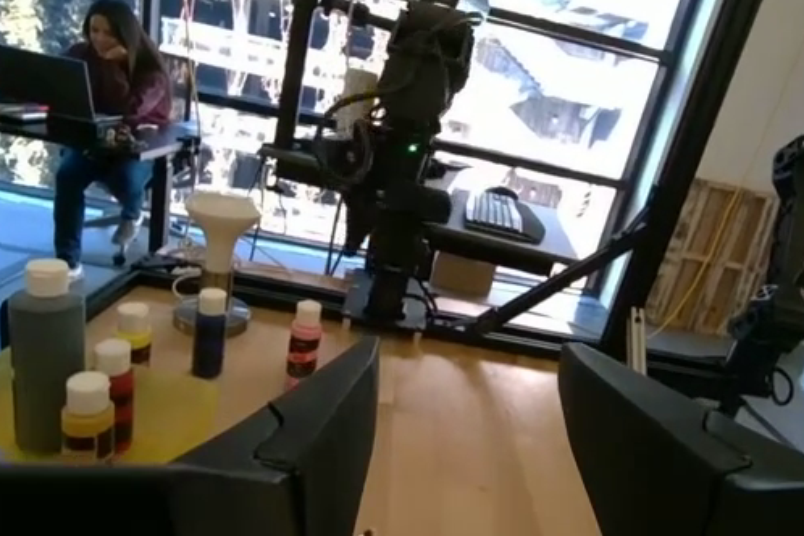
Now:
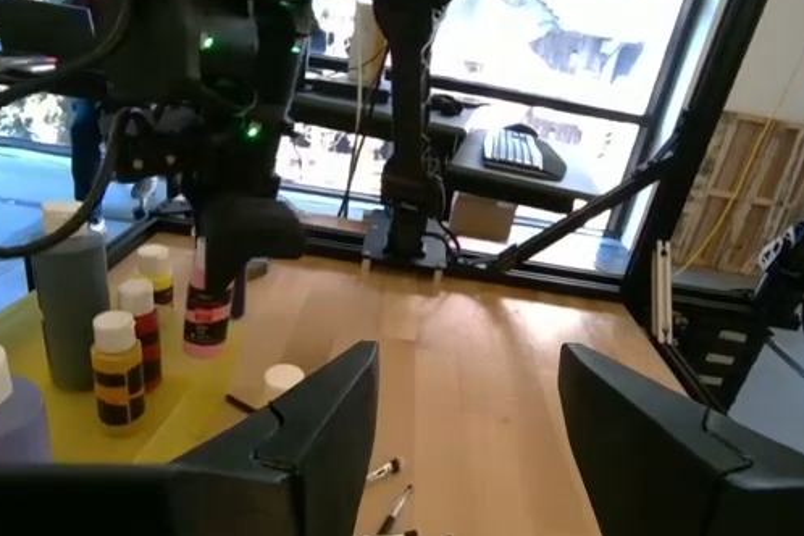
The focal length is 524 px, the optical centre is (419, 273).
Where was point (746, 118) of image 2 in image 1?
[717, 186]
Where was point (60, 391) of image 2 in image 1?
[25, 454]
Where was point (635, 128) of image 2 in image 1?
[612, 191]
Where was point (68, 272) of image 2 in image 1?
[45, 330]
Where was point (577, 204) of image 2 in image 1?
[555, 268]
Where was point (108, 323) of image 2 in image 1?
[83, 384]
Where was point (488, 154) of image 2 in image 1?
[469, 215]
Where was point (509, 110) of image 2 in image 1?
[491, 171]
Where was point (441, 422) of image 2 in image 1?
[416, 490]
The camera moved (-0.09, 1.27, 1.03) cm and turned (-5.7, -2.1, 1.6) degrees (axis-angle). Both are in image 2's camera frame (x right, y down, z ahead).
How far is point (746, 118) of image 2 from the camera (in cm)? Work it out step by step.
In image 1: (717, 186)
Lens distortion: small
With the camera's turn undone = (717, 186) rotated by (5.7, 2.1, -1.6) degrees = (747, 120)
Shift in y = 120 − 118 = 2 px, too small to triangulate
Depth ≈ 314.1 cm
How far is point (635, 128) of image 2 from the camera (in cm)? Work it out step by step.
In image 1: (612, 191)
Lens distortion: small
With the camera's turn undone = (612, 191) rotated by (5.7, 2.1, -1.6) degrees = (635, 129)
Shift in y = 129 − 128 = 1 px, too small to triangulate
Depth ≈ 344.2 cm
